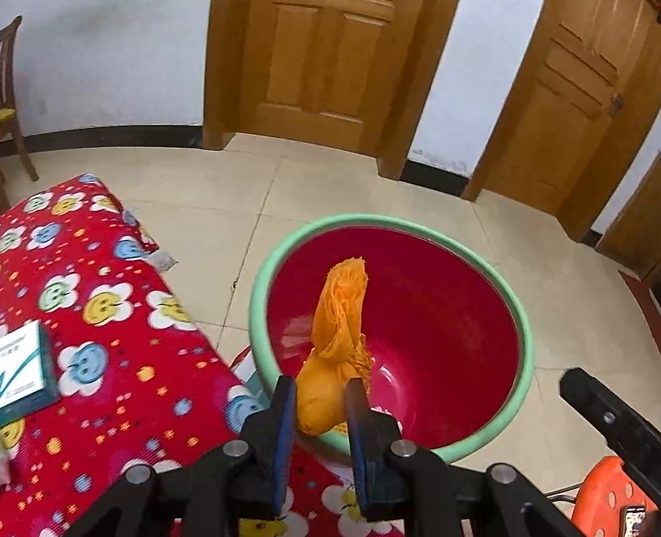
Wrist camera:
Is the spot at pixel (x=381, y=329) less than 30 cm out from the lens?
no
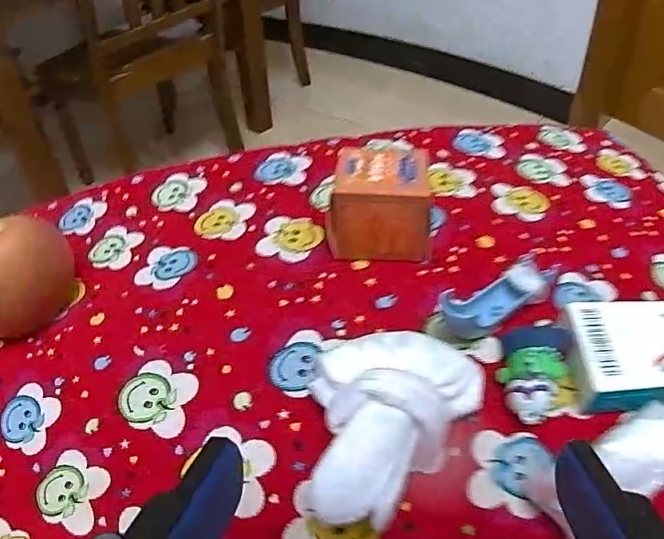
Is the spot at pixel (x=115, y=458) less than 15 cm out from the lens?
no
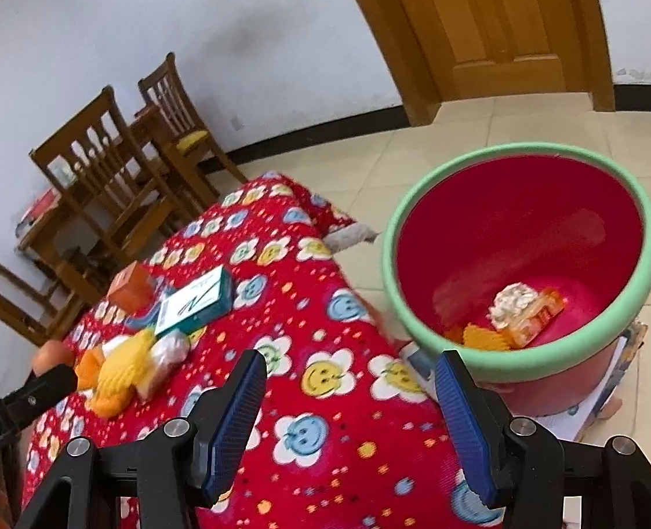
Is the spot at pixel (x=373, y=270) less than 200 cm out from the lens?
yes
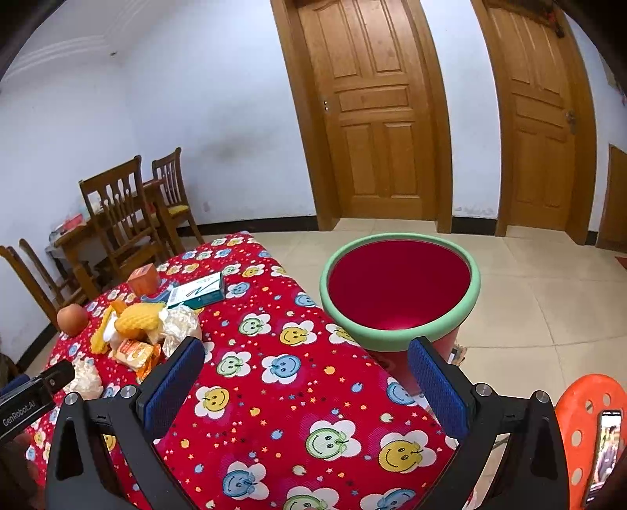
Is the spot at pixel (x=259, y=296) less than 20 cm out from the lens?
no
